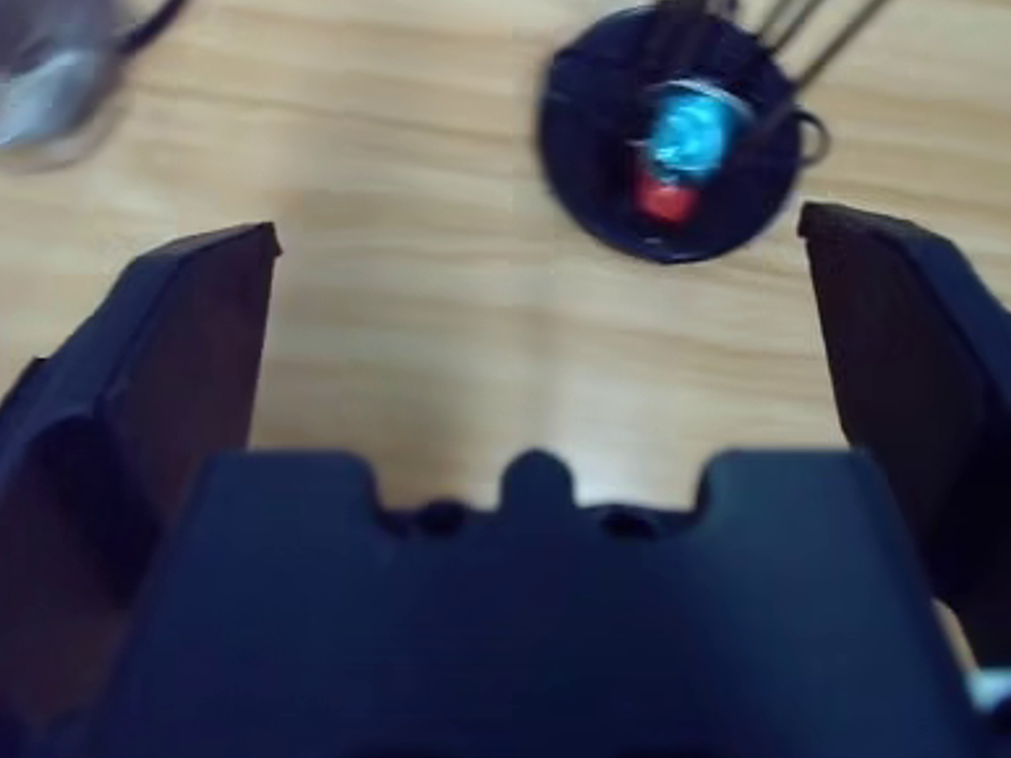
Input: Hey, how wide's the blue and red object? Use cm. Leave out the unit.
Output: 2.5
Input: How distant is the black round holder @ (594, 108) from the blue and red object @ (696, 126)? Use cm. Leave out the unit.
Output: 7.4
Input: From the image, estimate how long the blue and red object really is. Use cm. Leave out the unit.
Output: 5.3
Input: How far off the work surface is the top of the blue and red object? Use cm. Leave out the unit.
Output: 7.2
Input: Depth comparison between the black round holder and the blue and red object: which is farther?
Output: black round holder
